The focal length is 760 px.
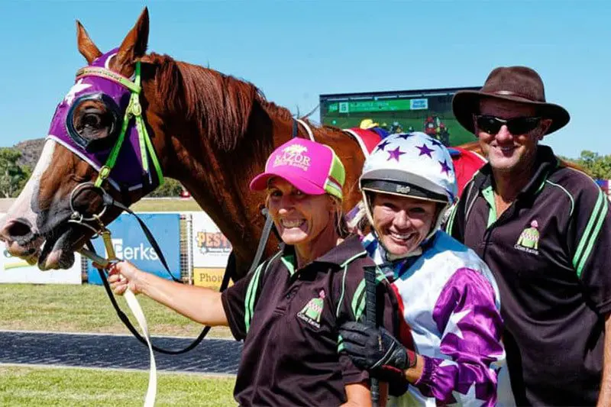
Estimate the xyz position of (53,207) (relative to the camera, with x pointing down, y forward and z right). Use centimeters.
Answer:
(2, 348, -115)

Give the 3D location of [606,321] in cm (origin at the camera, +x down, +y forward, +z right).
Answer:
(44, 287, 113)

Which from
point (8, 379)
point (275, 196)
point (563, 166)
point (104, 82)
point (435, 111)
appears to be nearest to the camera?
point (275, 196)

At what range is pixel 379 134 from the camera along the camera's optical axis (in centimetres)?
424

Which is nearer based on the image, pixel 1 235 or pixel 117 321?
pixel 1 235

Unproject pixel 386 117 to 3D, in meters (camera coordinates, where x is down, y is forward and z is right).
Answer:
(-1.28, 11.38, 1.21)

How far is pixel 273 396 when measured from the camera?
2350mm

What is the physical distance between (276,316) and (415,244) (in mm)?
489

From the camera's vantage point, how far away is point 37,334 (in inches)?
415

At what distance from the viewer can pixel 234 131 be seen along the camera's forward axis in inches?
148

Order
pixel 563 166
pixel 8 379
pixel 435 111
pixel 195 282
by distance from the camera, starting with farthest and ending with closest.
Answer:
pixel 195 282, pixel 435 111, pixel 8 379, pixel 563 166

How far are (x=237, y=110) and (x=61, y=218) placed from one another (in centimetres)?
98

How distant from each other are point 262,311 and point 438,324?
0.58 meters

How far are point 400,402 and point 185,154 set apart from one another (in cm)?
189

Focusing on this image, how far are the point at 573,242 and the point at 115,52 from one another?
2.28m

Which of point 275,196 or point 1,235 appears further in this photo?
point 1,235

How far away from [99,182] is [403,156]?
68.3 inches

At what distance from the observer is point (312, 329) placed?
2.28 m

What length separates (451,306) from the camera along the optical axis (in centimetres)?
223

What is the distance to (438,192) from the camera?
2.31 metres

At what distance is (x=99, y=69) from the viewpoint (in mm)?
3633

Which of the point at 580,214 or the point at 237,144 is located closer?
the point at 580,214

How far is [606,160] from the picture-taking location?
39.6m
